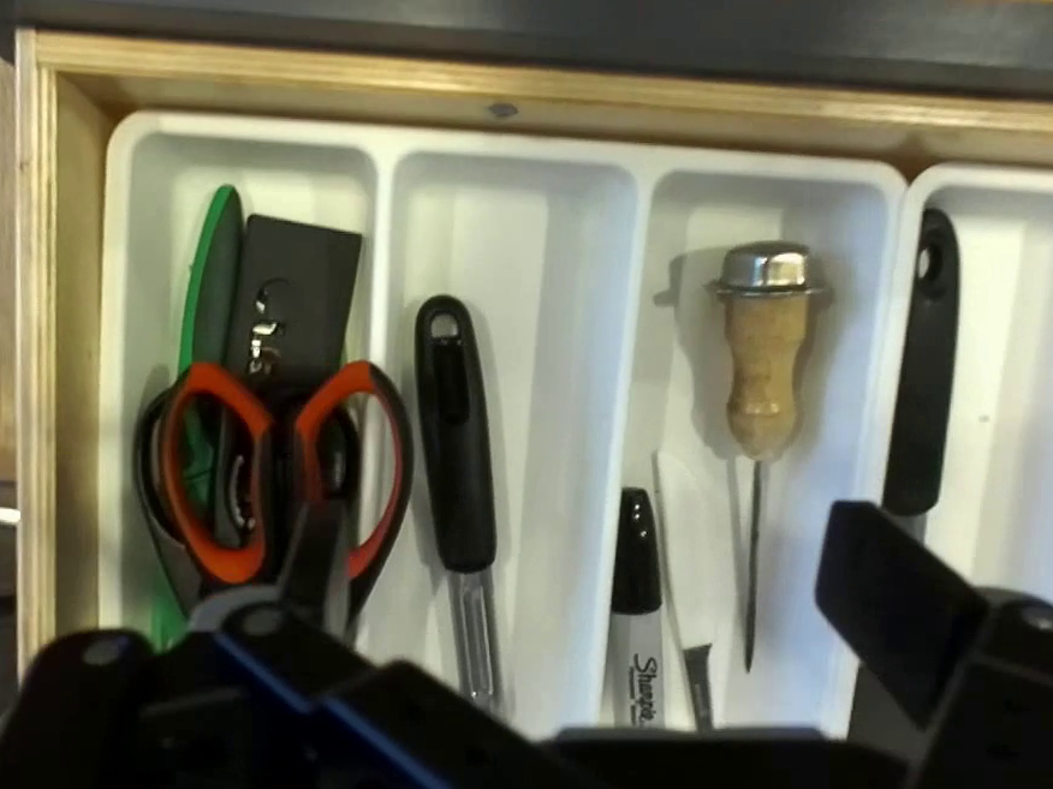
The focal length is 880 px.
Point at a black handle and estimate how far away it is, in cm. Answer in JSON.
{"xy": [451, 394], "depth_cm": 34.8}
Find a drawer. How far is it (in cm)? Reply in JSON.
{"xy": [94, 79], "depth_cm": 29.7}
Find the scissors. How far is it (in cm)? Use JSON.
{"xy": [286, 460], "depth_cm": 31.4}
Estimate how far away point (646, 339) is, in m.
0.36
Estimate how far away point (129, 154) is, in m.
0.31
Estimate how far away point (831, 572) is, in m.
0.16
